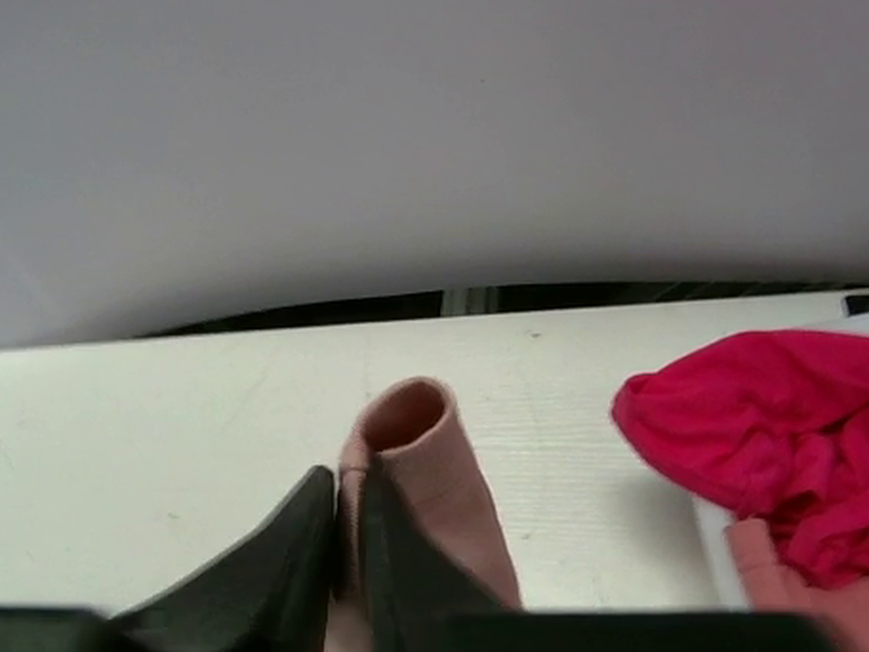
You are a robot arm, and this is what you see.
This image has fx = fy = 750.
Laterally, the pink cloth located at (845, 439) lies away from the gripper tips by 0.246 m to the right.
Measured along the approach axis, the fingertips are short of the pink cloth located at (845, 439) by 0.147 m.
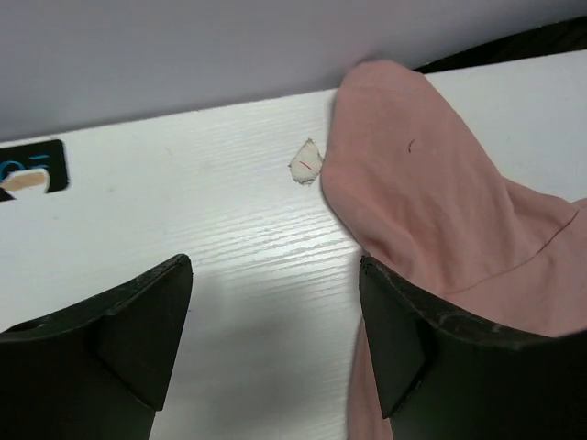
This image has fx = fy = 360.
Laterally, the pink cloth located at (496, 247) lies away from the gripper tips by 0.146 m to the right.
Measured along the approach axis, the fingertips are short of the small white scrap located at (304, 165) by 0.104 m.
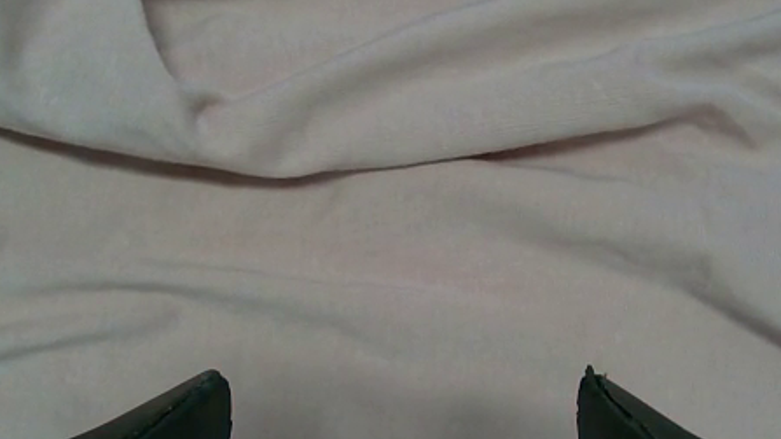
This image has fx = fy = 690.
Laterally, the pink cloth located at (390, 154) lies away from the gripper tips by 0.008 m to the left.
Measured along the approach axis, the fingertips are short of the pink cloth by 0.095 m.
